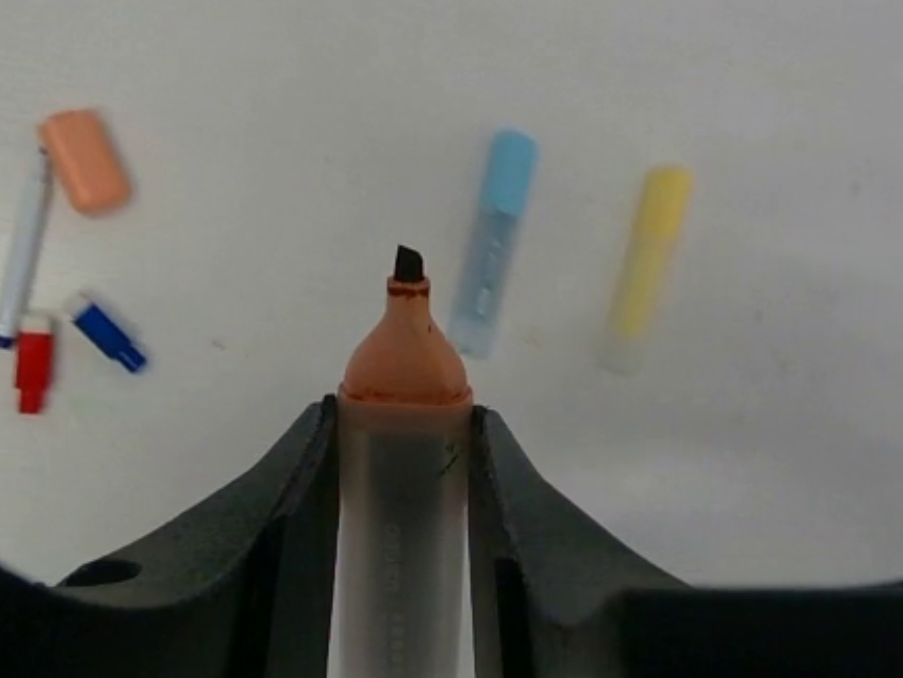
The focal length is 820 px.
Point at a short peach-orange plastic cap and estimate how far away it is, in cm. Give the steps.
Location: (84, 163)
Edge pixels: (63, 111), (110, 214)
Apparent size = sqrt((110 - 63)^2 + (214 - 111)^2) = 113 px
True size: about 4.5 cm
Depth = focal length * true size / apparent size = 820 * 4.5 / 113 = 32.7 cm
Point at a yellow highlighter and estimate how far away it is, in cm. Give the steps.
Location: (652, 261)
Edge pixels: (613, 371), (673, 168)
Apparent size = sqrt((673 - 613)^2 + (371 - 168)^2) = 212 px
True size: about 12.2 cm
Depth = focal length * true size / apparent size = 820 * 12.2 / 212 = 47.2 cm
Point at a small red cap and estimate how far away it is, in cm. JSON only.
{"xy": [32, 364], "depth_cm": 33.3}
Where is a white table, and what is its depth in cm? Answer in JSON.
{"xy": [820, 512], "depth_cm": 50.6}
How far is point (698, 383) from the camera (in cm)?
47.3
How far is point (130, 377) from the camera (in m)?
0.357
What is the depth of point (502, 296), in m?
0.423
